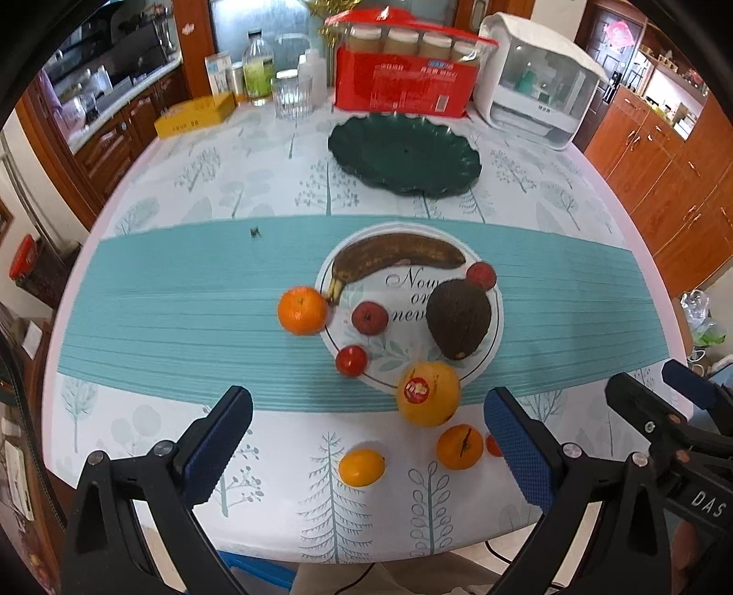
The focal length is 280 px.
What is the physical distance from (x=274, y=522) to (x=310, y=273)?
0.822 ft

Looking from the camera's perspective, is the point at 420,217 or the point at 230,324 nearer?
the point at 230,324

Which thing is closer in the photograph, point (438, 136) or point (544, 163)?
point (438, 136)

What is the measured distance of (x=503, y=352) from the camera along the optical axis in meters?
0.27

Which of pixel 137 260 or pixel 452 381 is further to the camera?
pixel 137 260

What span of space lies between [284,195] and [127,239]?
0.26 meters

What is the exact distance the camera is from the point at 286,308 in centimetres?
23.8

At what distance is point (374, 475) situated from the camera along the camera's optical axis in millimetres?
191

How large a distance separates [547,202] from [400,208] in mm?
279

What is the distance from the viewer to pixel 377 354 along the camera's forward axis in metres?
0.26

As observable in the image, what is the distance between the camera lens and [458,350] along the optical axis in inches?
9.15

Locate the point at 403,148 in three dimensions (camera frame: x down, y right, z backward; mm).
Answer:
(-265, 64, -403)

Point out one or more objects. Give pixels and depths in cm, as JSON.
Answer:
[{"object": "table", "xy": [183, 316], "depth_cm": 26.2}, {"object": "orange mandarin", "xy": [303, 310], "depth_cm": 23.8}, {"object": "red sticker", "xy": [416, 391], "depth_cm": 19.9}, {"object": "empty dark green scalloped dish", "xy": [406, 154], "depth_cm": 39.6}, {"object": "glossy red cherry tomato", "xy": [352, 360], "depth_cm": 23.3}]

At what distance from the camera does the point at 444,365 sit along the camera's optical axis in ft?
0.69

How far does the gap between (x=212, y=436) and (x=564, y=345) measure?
0.35 m

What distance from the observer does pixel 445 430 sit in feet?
0.76

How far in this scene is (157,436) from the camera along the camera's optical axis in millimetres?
204

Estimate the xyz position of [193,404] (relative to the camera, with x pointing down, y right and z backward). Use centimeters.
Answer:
(9.1, -16.5, -22.4)
